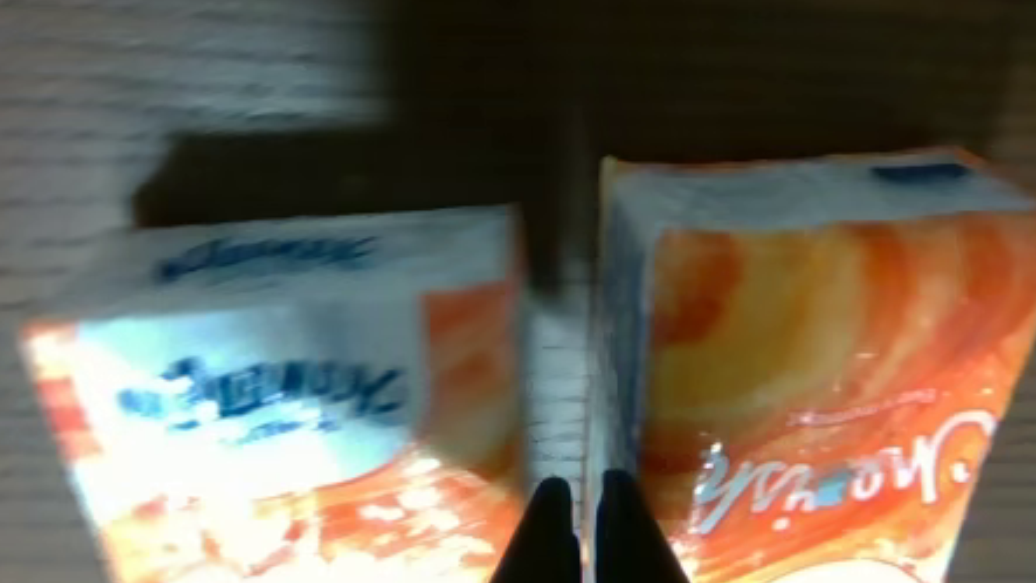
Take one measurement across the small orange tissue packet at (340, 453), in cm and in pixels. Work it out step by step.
True size ≈ 5.0 cm
Edge pixels: (72, 471), (522, 442)
Size in the image = √((522 - 72)² + (471 - 442)²) = 451 px
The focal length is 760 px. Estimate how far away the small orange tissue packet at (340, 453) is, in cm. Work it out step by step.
Distance from the camera = focal length · true size / size in the image = 760 · 5.0 / 451 = 8.4 cm
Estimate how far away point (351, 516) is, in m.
0.088
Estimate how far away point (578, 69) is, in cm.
9.7
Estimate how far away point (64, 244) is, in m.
0.101
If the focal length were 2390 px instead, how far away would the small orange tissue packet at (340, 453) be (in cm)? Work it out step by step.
Distance from the camera = focal length · true size / size in the image = 2390 · 5.0 / 451 = 26.5 cm
